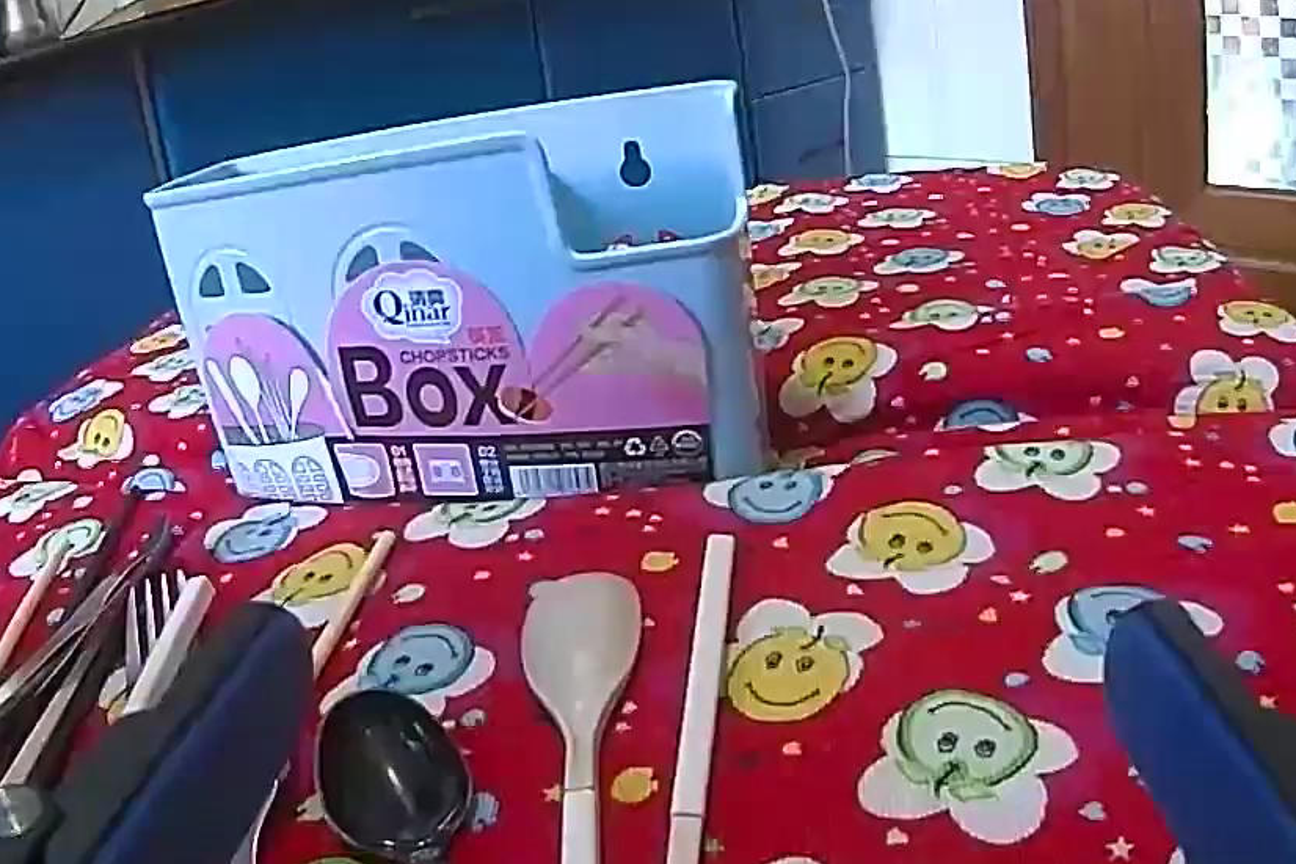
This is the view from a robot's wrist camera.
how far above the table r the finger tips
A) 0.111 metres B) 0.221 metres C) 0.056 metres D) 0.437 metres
C)
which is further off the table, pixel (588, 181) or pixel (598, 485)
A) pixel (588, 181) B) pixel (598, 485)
A)
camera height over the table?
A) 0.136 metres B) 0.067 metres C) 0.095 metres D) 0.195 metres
A)
